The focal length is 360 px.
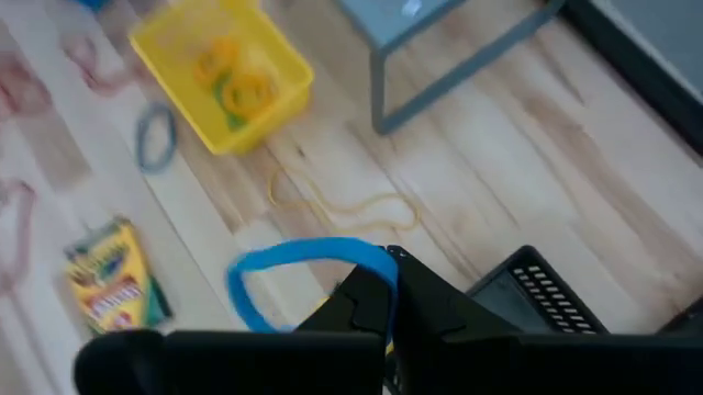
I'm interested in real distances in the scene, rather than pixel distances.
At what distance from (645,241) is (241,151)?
1.286 ft

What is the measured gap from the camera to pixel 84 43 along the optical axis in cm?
40.5

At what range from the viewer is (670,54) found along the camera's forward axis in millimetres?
349

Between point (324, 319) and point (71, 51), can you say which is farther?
point (71, 51)

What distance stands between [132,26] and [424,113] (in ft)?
1.139

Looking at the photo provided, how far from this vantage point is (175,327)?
340 mm

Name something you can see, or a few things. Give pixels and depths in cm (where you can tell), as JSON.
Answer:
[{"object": "black bin", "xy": [545, 302], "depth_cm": 30.7}, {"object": "blue rubber band", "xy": [275, 258]}]

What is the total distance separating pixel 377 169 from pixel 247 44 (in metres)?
0.199

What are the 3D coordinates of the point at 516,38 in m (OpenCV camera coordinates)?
(0.173, -0.169, 0.370)

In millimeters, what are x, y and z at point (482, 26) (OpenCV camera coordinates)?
(140, -184, 375)

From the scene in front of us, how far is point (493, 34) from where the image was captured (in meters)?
0.373

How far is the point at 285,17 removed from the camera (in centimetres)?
39.3

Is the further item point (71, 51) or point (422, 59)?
point (71, 51)

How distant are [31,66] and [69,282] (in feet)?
0.837

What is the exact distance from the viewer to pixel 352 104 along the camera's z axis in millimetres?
370

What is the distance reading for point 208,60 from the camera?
1.235 ft

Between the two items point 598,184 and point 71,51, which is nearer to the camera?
point 598,184

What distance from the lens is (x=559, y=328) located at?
310 millimetres
